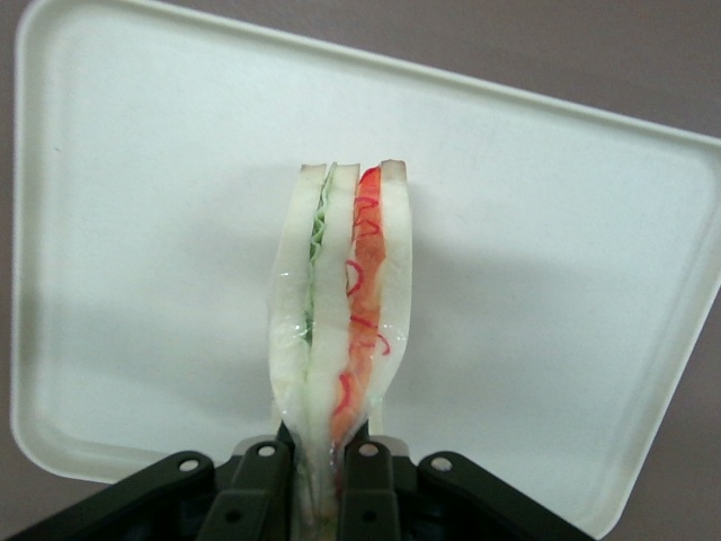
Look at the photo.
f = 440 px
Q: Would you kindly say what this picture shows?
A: A gripper is holding a wrapped sandwich above a pale rectangular tray.
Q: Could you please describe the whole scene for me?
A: The view looks down on a large, pale tray with rounded corners, resting on a dull greyish-brown surface. In the middle, a black gripper holds a sandwich in clear wrapping, with a thin green layer and a reddish-orange filling between slices of white bread.
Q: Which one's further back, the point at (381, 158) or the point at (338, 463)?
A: The point at (381, 158).
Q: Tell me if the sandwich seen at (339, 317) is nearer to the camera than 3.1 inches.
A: No.
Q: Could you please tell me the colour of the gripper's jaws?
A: Mostly black.
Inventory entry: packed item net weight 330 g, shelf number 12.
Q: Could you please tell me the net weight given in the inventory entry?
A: The net weight given is 330 g.
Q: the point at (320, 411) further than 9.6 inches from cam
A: No.
